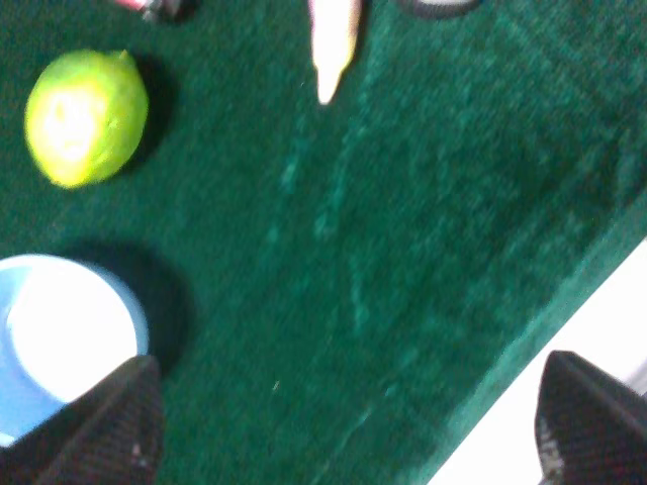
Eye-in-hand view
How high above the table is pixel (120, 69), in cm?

about 3.7 centimeters

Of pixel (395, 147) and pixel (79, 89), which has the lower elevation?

pixel (395, 147)

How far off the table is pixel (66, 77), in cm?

about 5.2 centimeters

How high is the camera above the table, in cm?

about 41.5 centimeters

